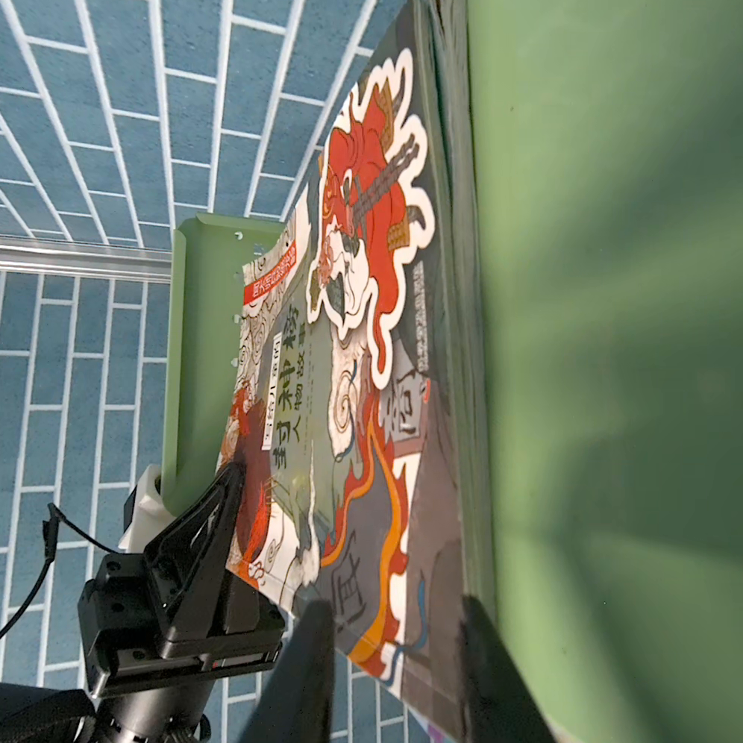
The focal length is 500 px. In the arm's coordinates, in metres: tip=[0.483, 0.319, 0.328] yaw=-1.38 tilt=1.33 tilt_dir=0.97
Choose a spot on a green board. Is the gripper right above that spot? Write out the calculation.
Green board: at (216, 244)
Going straight down, the gripper lands at: (530, 607)
Error right in the picture ~ -0.263 m
Error up in the picture ~ 0.188 m
Picture right, in the arm's axes = (cos(yaw), sin(yaw)) = (cos(-1.38), sin(-1.38)) = (0.190, -0.982)
Picture up, in the arm's axes = (-sin(yaw), cos(yaw)) = (0.982, 0.190)
Move = error right * picture right + error up * picture up = -0.263 * (0.190, -0.982) + 0.188 * (0.982, 0.190) = (0.135, 0.294) m
Target = tip + move = (0.483, 0.319) + (0.135, 0.294) = (0.618, 0.613) m
Distance to move = sqrt(0.135**2 + 0.294**2) = 0.324 m
Lined up (within 0.02 m)? 0.324 >= 0.02, so no
